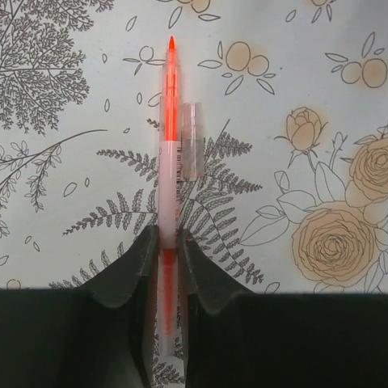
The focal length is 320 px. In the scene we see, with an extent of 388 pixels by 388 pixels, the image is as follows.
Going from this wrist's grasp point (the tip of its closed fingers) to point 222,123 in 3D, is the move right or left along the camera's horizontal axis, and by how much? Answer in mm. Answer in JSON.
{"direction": "right", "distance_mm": 25}

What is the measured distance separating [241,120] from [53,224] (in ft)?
0.338

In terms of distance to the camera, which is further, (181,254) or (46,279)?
(46,279)

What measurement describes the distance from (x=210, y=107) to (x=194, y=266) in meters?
0.080

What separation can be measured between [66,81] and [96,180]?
4.8 centimetres

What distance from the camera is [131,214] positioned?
0.497 ft

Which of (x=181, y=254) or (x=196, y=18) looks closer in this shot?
(x=181, y=254)

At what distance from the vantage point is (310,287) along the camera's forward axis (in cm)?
15.7

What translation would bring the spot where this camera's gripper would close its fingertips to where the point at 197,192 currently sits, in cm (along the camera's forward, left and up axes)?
(0.2, -1.4, 2.0)

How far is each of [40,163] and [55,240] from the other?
0.038 m

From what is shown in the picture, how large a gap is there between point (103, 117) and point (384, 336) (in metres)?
0.139

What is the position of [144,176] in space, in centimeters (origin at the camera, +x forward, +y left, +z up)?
(15.0, 2.4, 0.8)

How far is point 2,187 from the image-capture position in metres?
0.149

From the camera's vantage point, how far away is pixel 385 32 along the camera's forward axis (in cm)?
14.5

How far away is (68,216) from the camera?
5.94 inches

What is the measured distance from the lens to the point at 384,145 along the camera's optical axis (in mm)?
150

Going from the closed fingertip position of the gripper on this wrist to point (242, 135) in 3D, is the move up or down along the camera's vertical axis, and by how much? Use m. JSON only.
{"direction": "up", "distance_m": 0.046}

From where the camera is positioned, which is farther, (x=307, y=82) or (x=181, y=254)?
(x=307, y=82)

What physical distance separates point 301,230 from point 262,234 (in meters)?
0.019

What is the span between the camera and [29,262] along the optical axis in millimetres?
153

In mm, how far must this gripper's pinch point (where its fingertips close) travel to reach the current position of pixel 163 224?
7

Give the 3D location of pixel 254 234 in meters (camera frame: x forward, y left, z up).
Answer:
(0.154, -0.028, -0.019)

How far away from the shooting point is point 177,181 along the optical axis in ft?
0.479

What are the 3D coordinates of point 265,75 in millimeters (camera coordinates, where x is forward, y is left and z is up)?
(146, -32, 53)

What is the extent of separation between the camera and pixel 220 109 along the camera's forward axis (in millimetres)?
147
